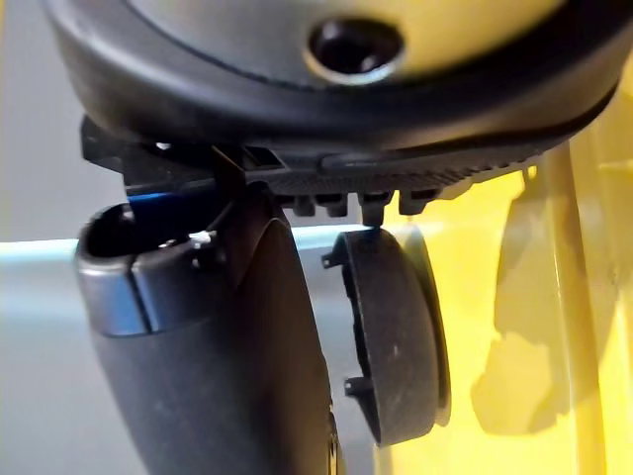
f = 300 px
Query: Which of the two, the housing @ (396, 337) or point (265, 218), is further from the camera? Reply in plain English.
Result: The housing @ (396, 337) sits farther back.
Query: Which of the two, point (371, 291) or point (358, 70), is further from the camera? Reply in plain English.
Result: Point (371, 291) sits farther back.
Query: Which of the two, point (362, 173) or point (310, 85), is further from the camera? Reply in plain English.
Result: Point (362, 173) sits farther back.
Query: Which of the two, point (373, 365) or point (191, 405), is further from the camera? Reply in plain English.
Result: Point (373, 365) sits farther back.
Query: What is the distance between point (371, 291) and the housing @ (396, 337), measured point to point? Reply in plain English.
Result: It's about 2.9 centimetres.
